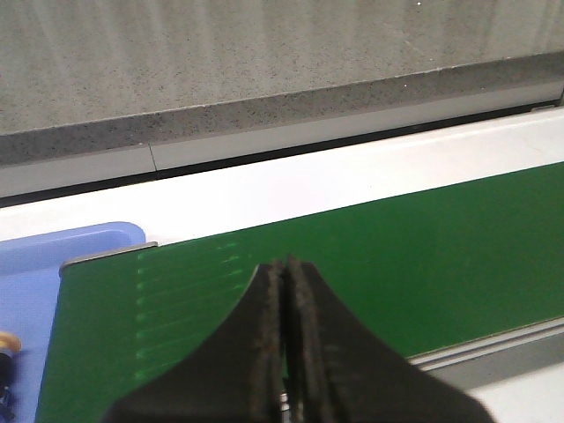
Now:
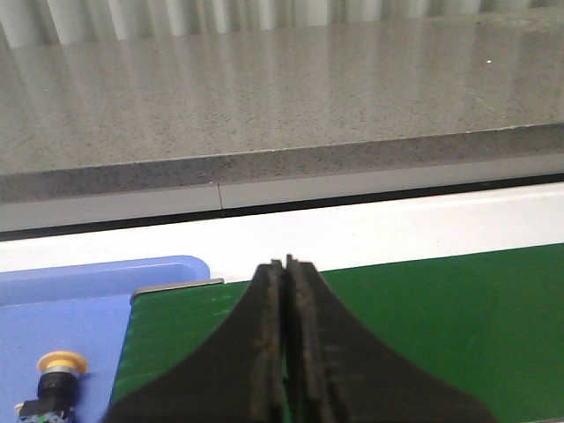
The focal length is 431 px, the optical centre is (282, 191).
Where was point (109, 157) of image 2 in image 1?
[24, 122]
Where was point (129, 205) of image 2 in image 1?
[54, 173]
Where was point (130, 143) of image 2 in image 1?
[47, 106]
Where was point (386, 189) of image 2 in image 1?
[322, 139]
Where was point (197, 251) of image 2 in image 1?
[131, 216]
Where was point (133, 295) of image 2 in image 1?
[62, 267]
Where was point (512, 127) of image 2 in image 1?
[439, 69]
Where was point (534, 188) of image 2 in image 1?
[461, 128]
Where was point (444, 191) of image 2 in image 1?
[378, 137]
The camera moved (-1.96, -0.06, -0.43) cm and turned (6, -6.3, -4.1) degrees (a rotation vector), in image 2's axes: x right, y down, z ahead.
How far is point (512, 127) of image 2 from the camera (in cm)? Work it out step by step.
Same point in image 1: (439, 69)
Lens distortion: small
Corrected for the turn = (439, 69) rotated by (-6, 6.3, 4.1) degrees = (498, 125)
Shift in x = 498 - 512 = -14 px
Pixels from centre = 498 - 282 = 216 px
Depth = (focal length * move right - pixels from centre * move ahead) / shift = (431 * (-1.96) - 216 * (-0.43)) / (-14) = (-844.76 - (-92.88)) / (-14) = -751.88 / (-14) = 53.7 cm
